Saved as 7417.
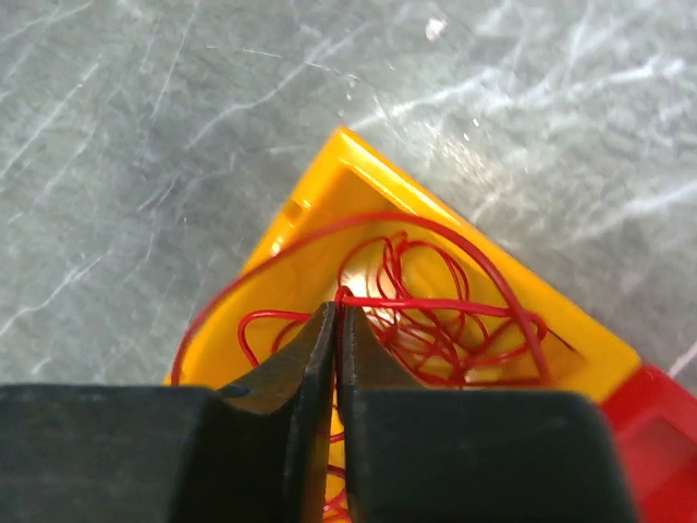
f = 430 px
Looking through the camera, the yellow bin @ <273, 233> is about 15.9 cm away.
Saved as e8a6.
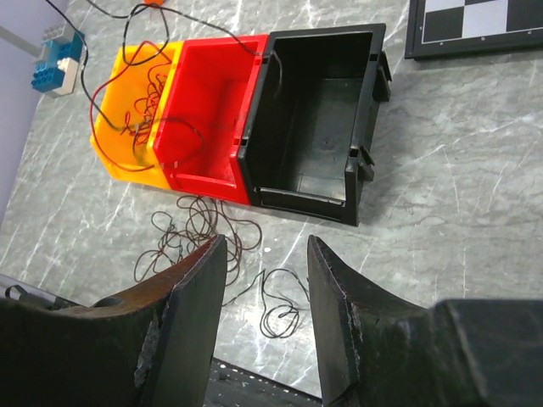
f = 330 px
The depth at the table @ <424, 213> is 32.1 cm.
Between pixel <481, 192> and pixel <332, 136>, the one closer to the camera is pixel <481, 192>.
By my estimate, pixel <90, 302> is 49.4 cm from the camera.
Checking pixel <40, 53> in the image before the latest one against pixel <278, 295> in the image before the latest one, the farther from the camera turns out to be pixel <40, 53> in the image before the latest one.
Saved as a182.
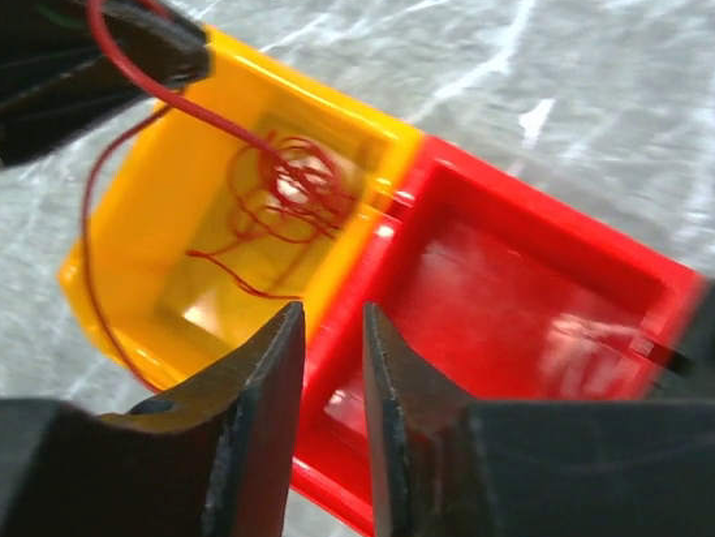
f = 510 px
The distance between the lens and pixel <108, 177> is 32.7 cm.
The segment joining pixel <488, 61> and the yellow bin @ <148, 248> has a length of 21.7 cm.
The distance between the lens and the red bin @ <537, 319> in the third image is 27.3 cm.
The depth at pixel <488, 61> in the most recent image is 28.9 cm.
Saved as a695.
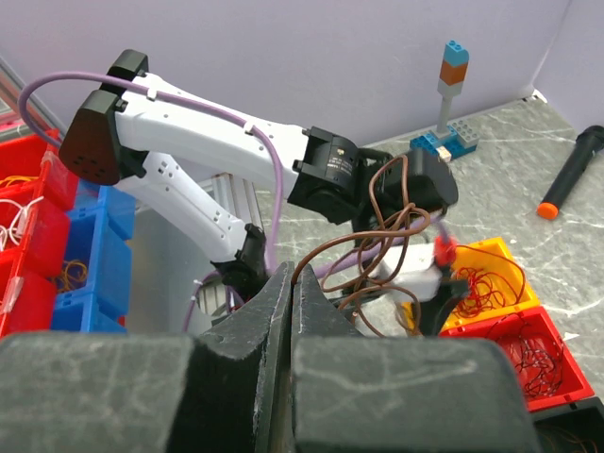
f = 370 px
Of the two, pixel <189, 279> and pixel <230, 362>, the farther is pixel <189, 279>.
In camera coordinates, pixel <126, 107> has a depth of 34.4 cm.
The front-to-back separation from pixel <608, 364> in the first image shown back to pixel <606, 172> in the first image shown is 6.4 cm.
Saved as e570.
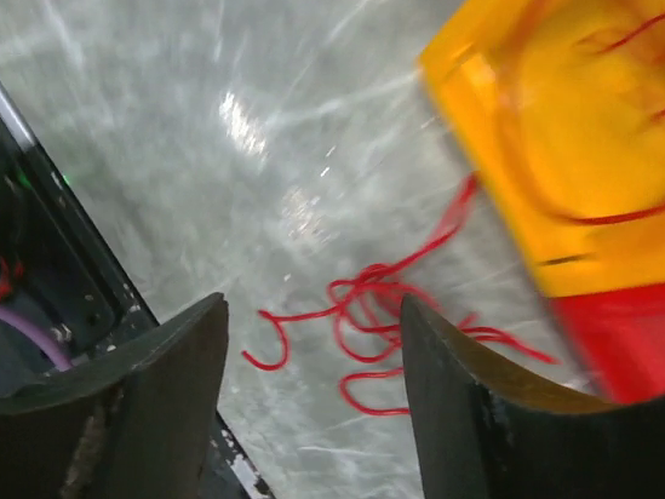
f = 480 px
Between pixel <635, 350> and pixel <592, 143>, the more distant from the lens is pixel <592, 143>.
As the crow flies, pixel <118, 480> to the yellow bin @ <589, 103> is 23.3 cm.
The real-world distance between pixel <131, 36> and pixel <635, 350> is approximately 28.7 cm.
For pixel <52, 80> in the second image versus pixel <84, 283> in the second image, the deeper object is pixel <52, 80> in the second image.
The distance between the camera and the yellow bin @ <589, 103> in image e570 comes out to 21.7 cm.
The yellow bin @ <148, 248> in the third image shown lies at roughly 27.5 cm from the camera.
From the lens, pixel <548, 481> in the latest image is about 5.5 cm away.
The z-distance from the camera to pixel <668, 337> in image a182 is 19.2 cm.
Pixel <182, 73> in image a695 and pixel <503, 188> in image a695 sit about 64.4 cm from each other.
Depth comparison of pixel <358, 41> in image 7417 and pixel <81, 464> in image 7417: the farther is pixel <358, 41> in image 7417.
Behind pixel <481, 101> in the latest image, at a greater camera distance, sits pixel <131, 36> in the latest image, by 7.0 cm.
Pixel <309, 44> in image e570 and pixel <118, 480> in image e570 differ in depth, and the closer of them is pixel <118, 480> in image e570.
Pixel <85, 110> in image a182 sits 16.2 cm from the camera.
